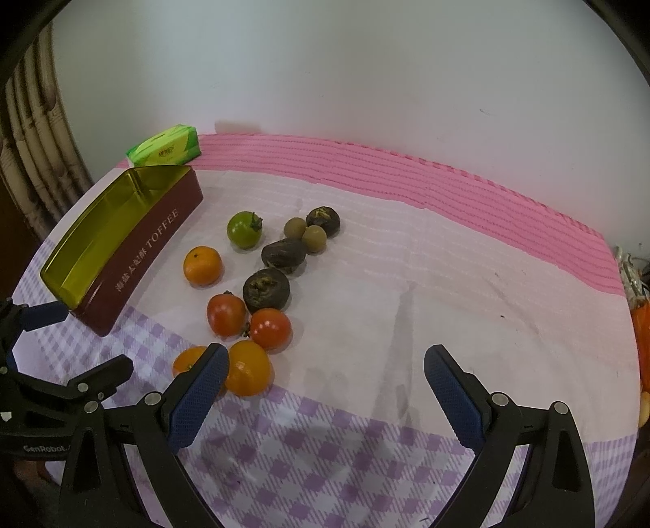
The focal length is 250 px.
the depth at the point at (413,81)? No need to be exact.

283 millimeters

what's the gap in depth from the point at (269,408) to the point at (479,211)
No need to be exact.

145 millimeters

Tell me which of the point at (435,118) and the point at (447,429) sits nearer to the lens.

the point at (447,429)

Of the two, the point at (345,274) and the point at (215,145), which one is farther back?

the point at (215,145)

